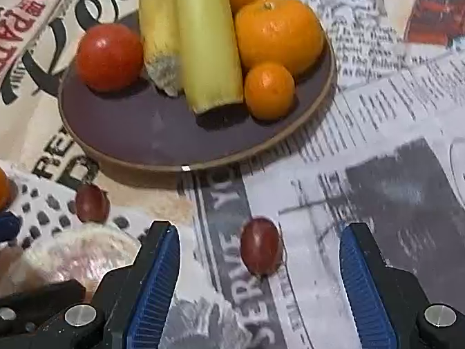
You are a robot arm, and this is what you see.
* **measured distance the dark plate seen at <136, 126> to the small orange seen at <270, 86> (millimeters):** 95
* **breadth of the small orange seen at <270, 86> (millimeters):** 30
